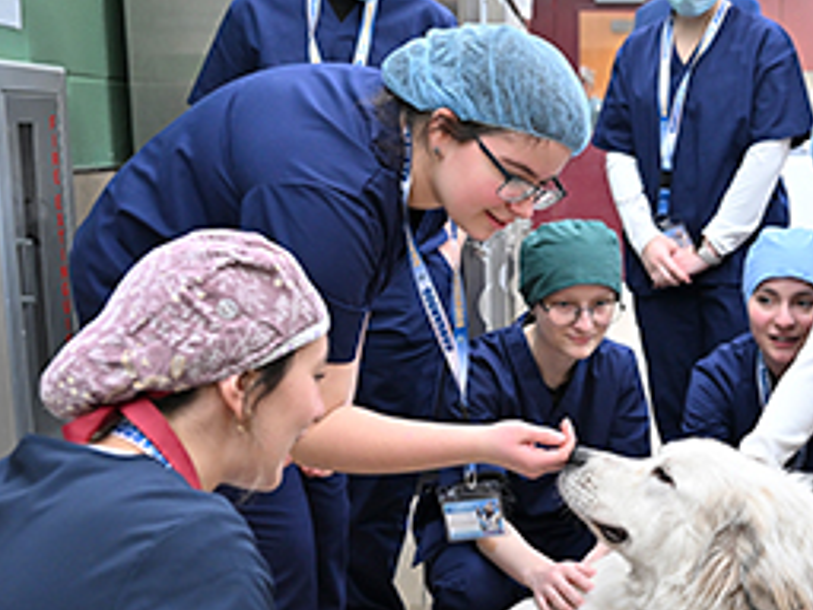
Q: distance between the woman in navy blue scrubs located at (350, 236) and the purple patterned scrub cap located at (188, 322)? No need to be exact. Answer: The distance from the woman in navy blue scrubs located at (350, 236) to the purple patterned scrub cap located at (188, 322) is 2 ft.
wondering how long the blue surgical cap located at (493, 81) is
No need to be exact. Answer: The object referred to as the blue surgical cap located at (493, 81) is roughly 1 ft long.
Can you tell me which is farther away, the purple patterned scrub cap located at (188, 322) or the blue surgical cap located at (493, 81)? Answer: Given the purple patterned scrub cap located at (188, 322) and the blue surgical cap located at (493, 81), the farther one from the lens is the blue surgical cap.
Looking at this picture, how long is the purple patterned scrub cap located at (188, 322)? No need to be exact. Answer: The real-world length of the purple patterned scrub cap located at (188, 322) comes to approximately 1 ft.
